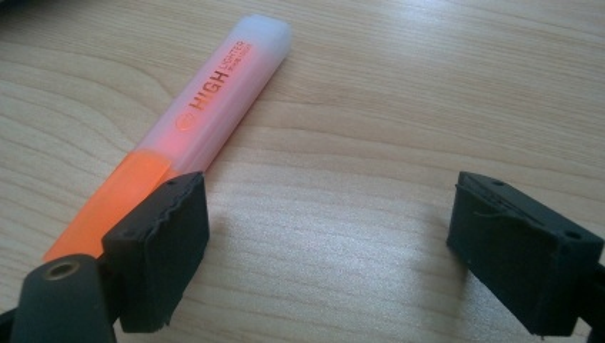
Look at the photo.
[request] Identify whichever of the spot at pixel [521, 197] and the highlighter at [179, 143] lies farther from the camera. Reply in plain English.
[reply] Comparing the spot at pixel [521, 197] with the highlighter at [179, 143], the object at greater depth is the highlighter at [179, 143].
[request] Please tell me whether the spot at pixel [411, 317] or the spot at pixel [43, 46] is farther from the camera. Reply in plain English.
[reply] In terms of distance to the camera, between the spot at pixel [411, 317] and the spot at pixel [43, 46] the larger belongs to the spot at pixel [43, 46].
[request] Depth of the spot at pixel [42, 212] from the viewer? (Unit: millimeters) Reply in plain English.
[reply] From the lens, the spot at pixel [42, 212] is about 106 mm away.
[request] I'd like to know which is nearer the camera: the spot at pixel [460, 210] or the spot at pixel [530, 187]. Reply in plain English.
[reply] Depth-wise, of the spot at pixel [460, 210] and the spot at pixel [530, 187], the nearer is the spot at pixel [460, 210].
